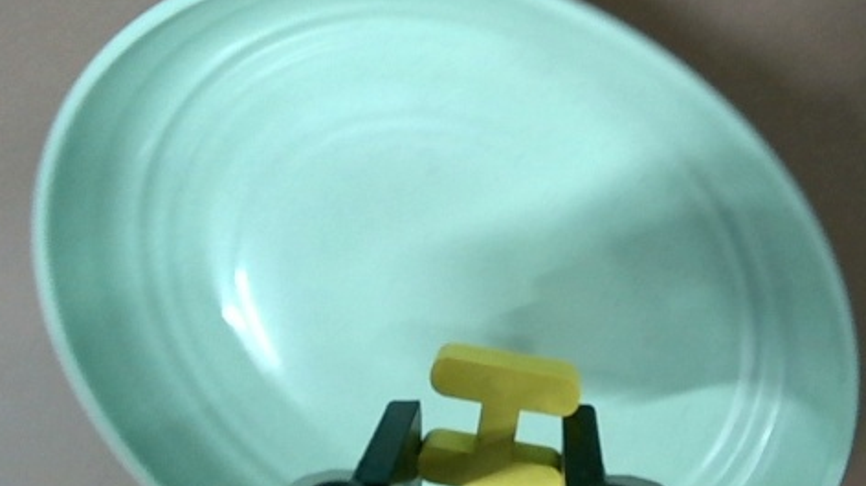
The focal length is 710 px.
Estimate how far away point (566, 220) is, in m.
0.169
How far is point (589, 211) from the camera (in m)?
0.166
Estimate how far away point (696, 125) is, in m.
0.149
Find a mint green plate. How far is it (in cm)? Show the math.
Location: (334, 165)
Opposite edges: (35, 225), (827, 248)
Apparent size = √((827 - 35)² + (248 - 225)²) = 792 px
True size ≈ 18.6 cm
Depth = focal length × true size / apparent size = 710 × 18.6 / 792 = 16.7 cm
